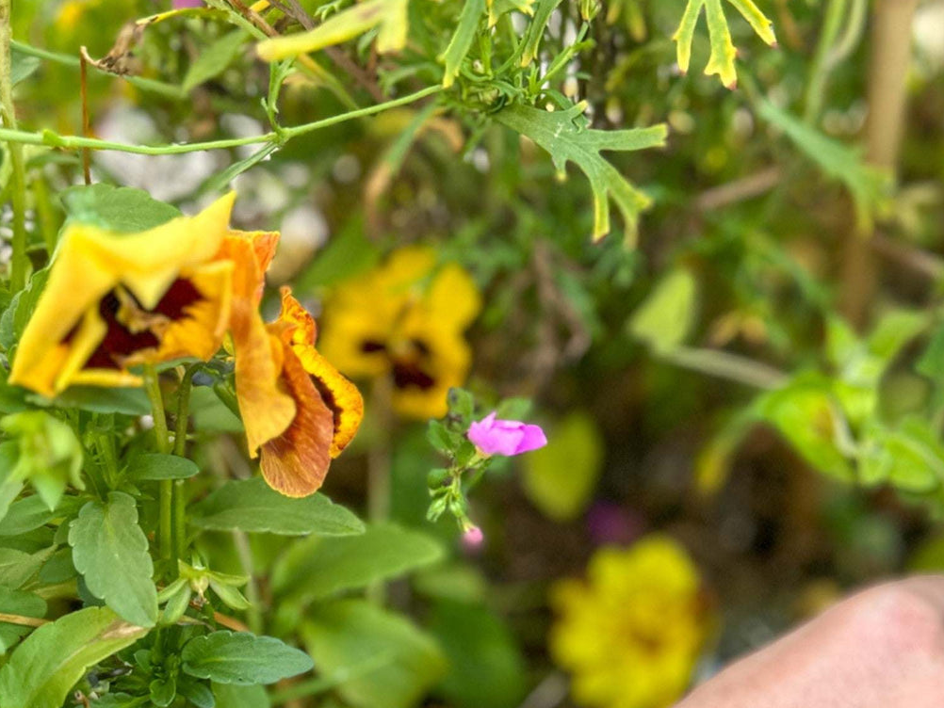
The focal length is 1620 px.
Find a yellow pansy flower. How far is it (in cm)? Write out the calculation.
Pixel: (128, 301)
Endpoints: (10, 377), (227, 232)
Apparent size = √((227 − 10)² + (377 − 232)²) = 261 px
True size ≈ 4.2 cm
Depth = focal length × true size / apparent size = 1620 × 4.2 / 261 = 26.1 cm
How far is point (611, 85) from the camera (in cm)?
36.7
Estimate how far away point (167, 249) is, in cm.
25.6
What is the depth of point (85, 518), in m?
0.287
